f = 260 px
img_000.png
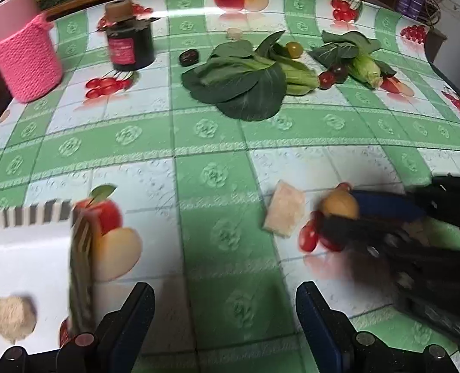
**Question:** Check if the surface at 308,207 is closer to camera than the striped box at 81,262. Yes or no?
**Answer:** No

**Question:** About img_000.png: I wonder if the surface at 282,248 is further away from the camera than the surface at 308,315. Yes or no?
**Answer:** Yes

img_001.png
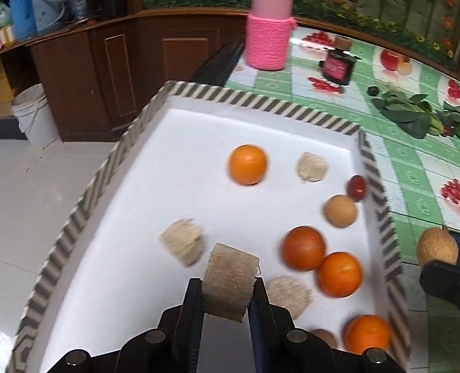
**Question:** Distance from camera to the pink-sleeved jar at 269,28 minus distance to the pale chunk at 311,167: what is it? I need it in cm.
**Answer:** Roughly 14.9 centimetres

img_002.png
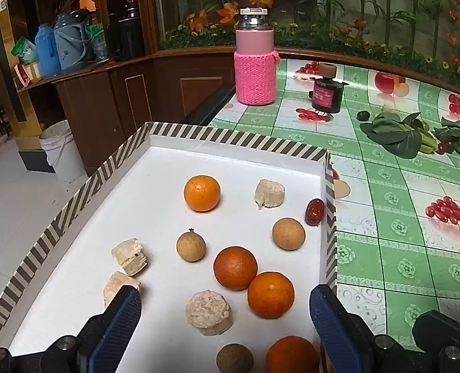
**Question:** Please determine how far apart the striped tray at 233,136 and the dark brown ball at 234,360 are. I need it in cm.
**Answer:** Roughly 23.5 centimetres

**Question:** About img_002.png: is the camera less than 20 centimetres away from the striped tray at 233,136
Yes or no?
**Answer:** No

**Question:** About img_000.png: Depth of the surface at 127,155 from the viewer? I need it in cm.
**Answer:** Roughly 20.2 centimetres

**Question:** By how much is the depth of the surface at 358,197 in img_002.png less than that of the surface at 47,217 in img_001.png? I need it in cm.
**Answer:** 81.4 centimetres

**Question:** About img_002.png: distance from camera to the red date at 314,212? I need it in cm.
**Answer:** Roughly 23.3 centimetres

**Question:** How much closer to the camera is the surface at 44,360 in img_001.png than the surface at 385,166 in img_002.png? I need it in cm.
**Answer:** 21.5 centimetres

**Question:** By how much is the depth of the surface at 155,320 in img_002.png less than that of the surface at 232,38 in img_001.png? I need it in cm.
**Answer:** 96.9 centimetres

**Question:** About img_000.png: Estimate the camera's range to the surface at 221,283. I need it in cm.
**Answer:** Roughly 14.8 centimetres

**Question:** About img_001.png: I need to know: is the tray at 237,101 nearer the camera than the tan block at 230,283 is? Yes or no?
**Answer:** No

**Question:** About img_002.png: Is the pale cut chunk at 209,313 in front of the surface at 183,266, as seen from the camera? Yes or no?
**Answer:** Yes

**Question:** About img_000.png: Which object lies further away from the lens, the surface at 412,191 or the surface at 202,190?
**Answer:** The surface at 202,190

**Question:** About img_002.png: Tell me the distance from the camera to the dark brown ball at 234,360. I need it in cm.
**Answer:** Roughly 13.1 centimetres

